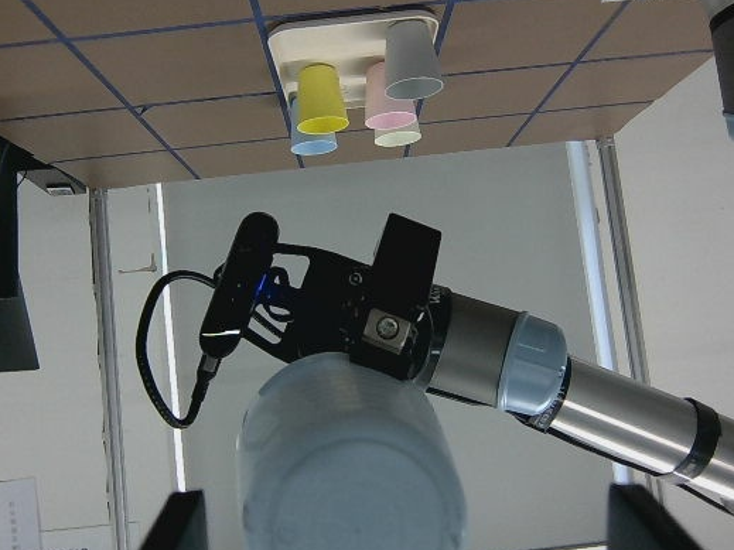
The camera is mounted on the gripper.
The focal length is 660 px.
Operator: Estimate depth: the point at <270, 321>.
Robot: 47.8 cm.
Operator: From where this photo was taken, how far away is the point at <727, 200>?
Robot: 250.3 cm.
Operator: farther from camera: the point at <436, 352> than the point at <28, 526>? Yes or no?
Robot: No.
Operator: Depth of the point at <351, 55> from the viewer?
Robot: 93.0 cm.
